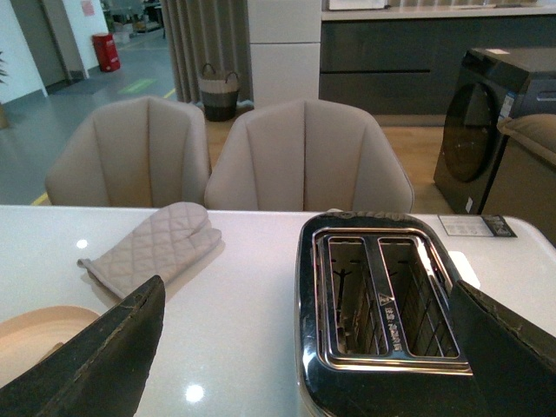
The surface at <180, 295> is how far from the camera? Use centimeters. A rough figure will do. Leave out the unit.
Answer:
57
Which would the camera see as farther away: the surface at <529, 323> or the surface at <227, 148>?
Answer:
surface at <227, 148>
What's the distance to the surface at <72, 365> from the camera position? Use centimeters. A rough figure will do. Leave out the unit.
Answer:
7
Who's closer to the camera, the surface at <159, 254> or the surface at <282, 109>?
Answer:
surface at <159, 254>
What is the distance between the camera and the surface at <294, 203>? Use centimeters. A rough figure will do. Leave out the unit.
Answer:
94
How far is it from the surface at <227, 148> over to the surface at <282, 109>? Use centimeters. A rough figure will do. Leave out the unit.
Answer:
17
Now find how far the surface at <294, 203> is from the surface at <180, 295>. Use centimeters. A rough figure will do. Leave out the unit.
Answer:
46
